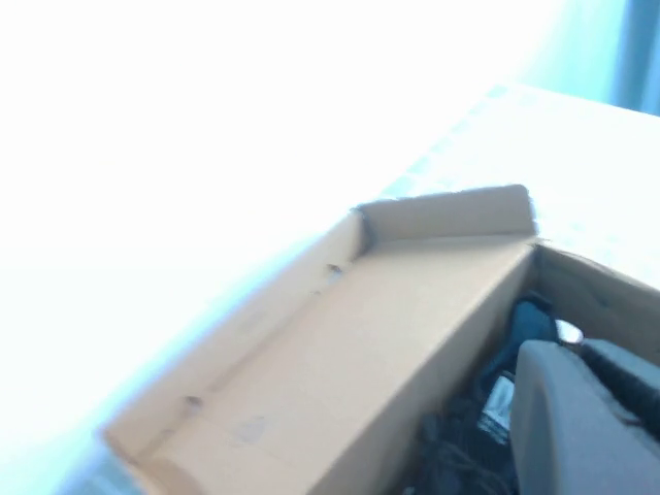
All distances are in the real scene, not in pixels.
- Length of the straight line joining the point at column 472, row 236 and the point at column 66, row 447? No need to be exact. Write numbers in words.
- Thirty-six centimetres.
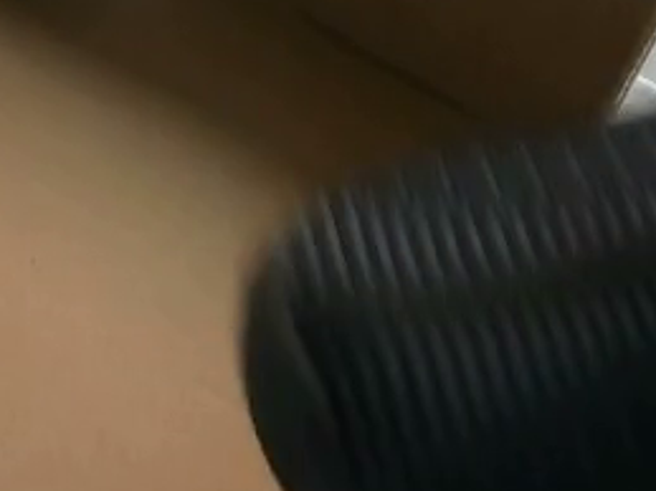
- Length of the straight line joining the point at column 479, row 69 and the point at column 348, row 135? No need to be exact. Write numbers in words.
- Five centimetres.
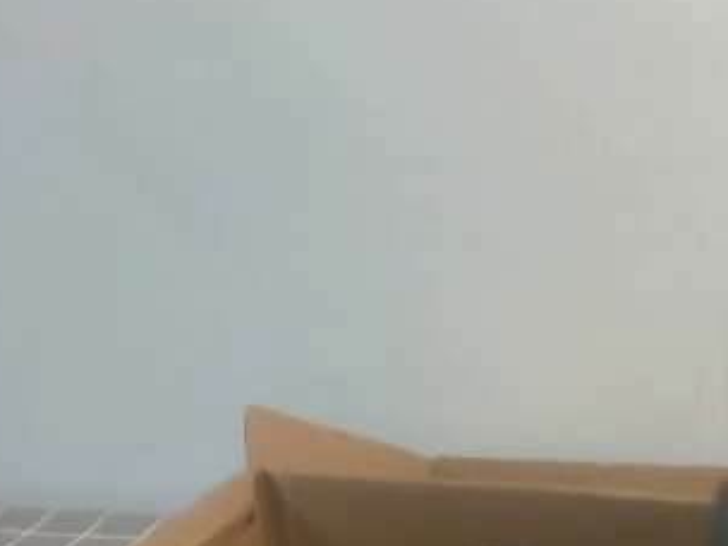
- Length of the straight line joining the point at column 674, row 458 and the point at column 429, row 250? No need to be exact. Write numbers in words.
- Eighteen centimetres.
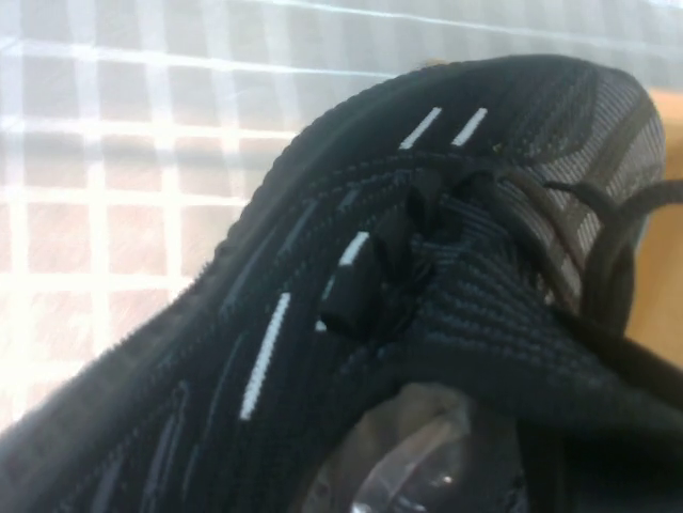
- Length of the straight line joining the point at column 199, row 236 and the point at column 116, row 166? No need to be exact. Write numbers in words.
- Six centimetres.
